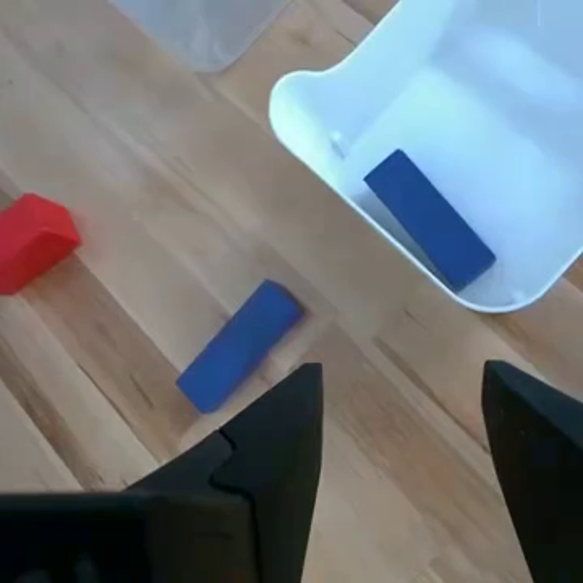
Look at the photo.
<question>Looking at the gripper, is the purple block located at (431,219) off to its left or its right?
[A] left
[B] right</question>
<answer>[B]</answer>
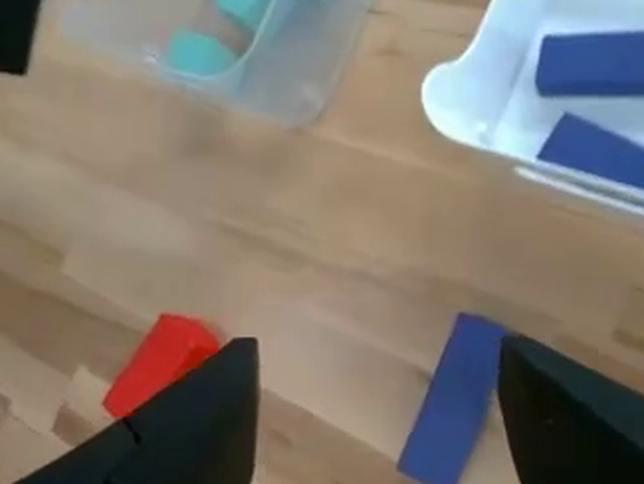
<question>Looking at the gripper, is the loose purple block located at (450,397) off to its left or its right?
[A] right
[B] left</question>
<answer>[A]</answer>
